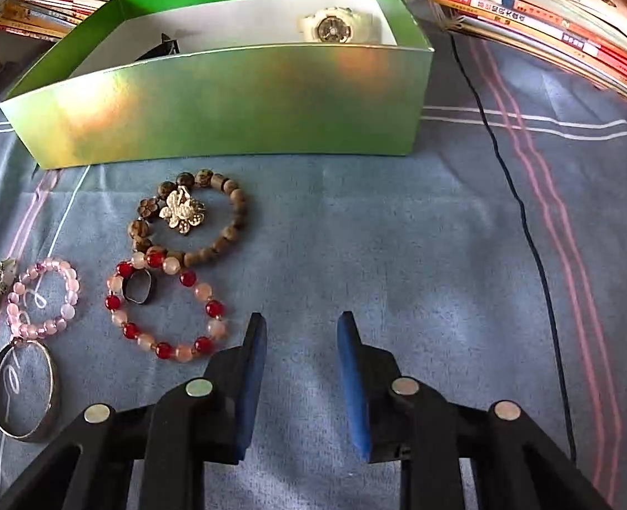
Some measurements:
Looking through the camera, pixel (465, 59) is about 25.3 centimeters away.
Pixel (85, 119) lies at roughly 16.3 centimeters from the camera.
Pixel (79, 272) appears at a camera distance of 16.0 centimeters.
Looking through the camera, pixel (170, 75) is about 14.4 centimeters away.
